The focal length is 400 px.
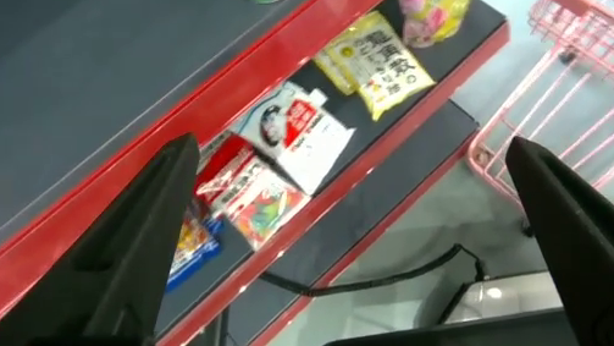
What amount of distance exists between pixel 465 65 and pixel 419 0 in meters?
0.161

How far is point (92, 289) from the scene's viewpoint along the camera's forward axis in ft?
0.260

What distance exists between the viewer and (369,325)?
107.0 cm

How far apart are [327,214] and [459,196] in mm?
391

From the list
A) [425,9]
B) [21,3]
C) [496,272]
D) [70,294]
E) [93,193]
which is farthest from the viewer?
[496,272]

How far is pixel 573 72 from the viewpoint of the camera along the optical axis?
45.82 inches

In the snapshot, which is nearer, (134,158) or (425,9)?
(134,158)

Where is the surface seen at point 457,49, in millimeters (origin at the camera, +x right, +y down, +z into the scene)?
(281, -229, 729)

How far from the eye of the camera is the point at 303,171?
68.1 centimetres

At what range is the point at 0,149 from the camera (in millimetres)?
306

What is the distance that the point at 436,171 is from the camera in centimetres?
106.6

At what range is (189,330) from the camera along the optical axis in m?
0.673

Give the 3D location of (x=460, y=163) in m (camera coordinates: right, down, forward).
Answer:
(0.451, -0.027, 1.148)

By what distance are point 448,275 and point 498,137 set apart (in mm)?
418

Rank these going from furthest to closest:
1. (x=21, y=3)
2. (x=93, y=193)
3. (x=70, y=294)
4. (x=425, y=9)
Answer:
1. (x=425, y=9)
2. (x=21, y=3)
3. (x=93, y=193)
4. (x=70, y=294)

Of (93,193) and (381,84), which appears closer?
(93,193)

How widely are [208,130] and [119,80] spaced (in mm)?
76

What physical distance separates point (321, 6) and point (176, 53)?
0.117 m

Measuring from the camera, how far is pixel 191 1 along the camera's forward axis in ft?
1.054

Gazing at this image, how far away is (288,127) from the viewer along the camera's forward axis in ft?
2.244

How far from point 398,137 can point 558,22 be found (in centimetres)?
30.5

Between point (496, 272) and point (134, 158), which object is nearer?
point (134, 158)

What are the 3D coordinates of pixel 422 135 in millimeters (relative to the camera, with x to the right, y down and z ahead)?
(319, -102, 1081)
